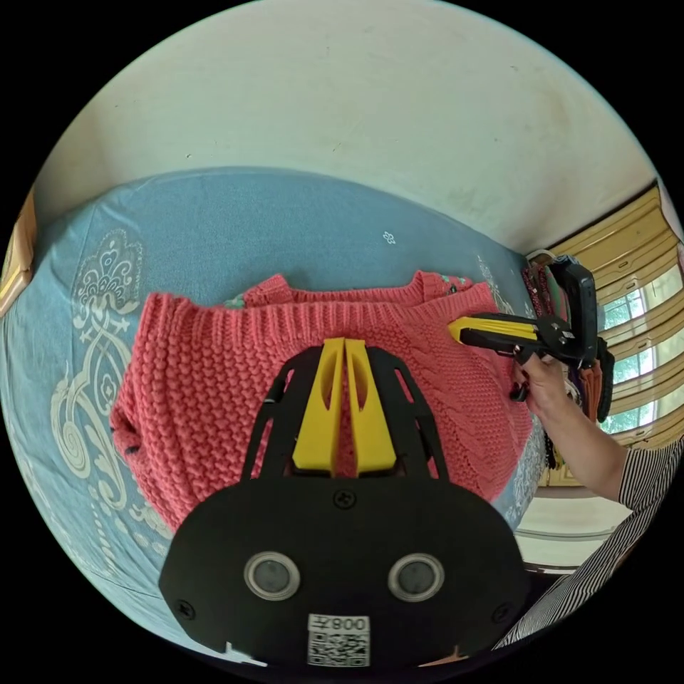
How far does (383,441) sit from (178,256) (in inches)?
10.49

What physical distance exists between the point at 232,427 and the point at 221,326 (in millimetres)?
80

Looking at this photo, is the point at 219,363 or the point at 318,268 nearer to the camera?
the point at 219,363

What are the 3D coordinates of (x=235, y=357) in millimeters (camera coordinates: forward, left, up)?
(147, 86, -7)

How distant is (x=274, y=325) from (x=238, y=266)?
3.95 inches

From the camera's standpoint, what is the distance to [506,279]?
2.056ft

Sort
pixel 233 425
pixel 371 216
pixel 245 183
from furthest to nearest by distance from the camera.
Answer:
pixel 371 216 → pixel 245 183 → pixel 233 425

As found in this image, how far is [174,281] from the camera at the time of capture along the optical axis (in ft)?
0.535

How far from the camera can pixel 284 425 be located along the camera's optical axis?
7.2 centimetres

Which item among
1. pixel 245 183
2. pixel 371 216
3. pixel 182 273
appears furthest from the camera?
pixel 371 216

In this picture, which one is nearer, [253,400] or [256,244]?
[253,400]

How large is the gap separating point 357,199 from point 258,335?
0.319m

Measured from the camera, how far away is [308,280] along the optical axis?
0.765ft

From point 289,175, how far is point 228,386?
0.345 meters

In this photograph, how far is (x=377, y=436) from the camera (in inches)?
2.79

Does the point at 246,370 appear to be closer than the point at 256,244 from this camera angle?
Yes

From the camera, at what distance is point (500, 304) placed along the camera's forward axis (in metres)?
0.524

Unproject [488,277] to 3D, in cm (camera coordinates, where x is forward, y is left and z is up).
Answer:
(52.0, -46.5, 22.6)

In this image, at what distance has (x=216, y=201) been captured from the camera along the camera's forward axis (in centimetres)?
19.7

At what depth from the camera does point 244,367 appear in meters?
0.147

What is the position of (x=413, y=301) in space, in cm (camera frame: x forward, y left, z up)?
(30.0, -11.1, 7.4)

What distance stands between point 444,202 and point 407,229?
0.882ft

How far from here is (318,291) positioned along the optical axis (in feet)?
0.760
